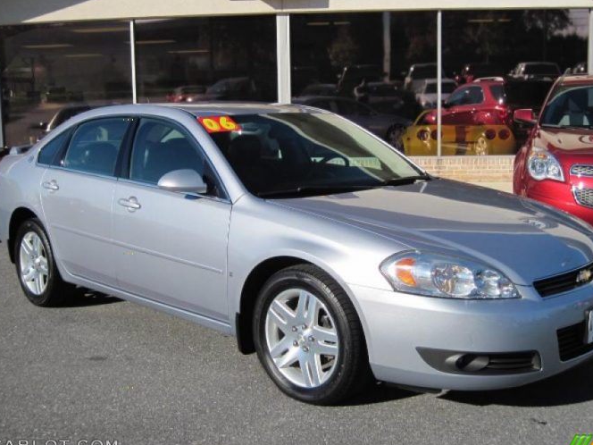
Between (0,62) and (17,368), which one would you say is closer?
(17,368)

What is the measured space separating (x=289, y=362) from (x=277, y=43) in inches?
370

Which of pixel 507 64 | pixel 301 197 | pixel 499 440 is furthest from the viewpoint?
pixel 507 64

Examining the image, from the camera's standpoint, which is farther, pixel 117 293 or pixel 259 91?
pixel 259 91

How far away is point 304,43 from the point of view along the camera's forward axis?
1295cm

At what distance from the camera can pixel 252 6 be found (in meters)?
12.8

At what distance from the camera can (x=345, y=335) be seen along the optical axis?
392 cm

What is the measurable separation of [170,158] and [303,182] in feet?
2.90

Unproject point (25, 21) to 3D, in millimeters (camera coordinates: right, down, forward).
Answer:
(-4606, -3407, 13887)

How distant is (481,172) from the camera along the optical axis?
12759 mm

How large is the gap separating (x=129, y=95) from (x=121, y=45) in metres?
0.83

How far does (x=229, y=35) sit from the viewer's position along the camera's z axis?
13.1 metres

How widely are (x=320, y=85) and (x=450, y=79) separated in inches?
81.0

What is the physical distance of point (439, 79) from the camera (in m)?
12.8

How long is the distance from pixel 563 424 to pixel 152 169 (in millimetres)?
2824

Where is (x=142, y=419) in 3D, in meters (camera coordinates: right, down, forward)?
(-0.76, 0.97, 4.07)

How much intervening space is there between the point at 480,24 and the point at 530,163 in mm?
5837

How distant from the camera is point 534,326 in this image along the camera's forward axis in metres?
3.78

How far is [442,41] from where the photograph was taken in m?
12.7

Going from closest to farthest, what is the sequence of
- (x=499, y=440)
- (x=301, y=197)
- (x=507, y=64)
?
1. (x=499, y=440)
2. (x=301, y=197)
3. (x=507, y=64)

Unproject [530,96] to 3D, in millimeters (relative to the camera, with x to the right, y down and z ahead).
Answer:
(3715, -1989, 12920)

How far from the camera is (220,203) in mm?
4603
